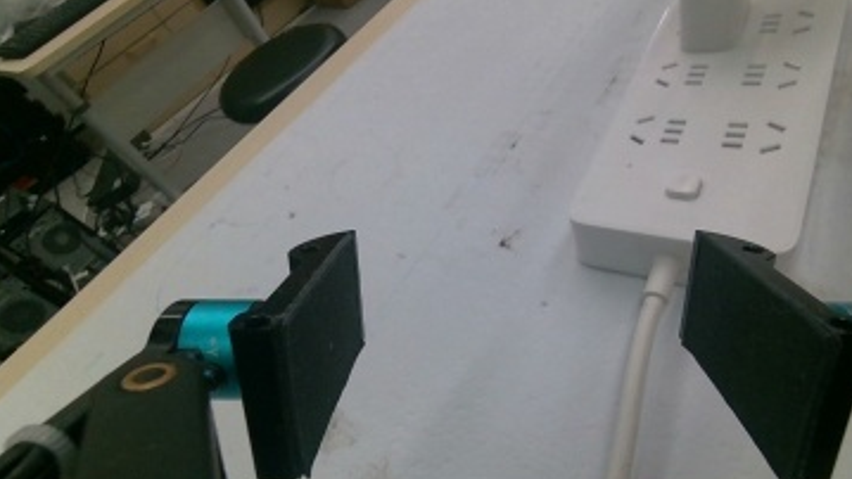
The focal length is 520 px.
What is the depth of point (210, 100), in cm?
222.6
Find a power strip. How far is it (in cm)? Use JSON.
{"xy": [706, 160], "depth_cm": 21.1}
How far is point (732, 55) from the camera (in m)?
0.247
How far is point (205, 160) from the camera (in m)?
1.898
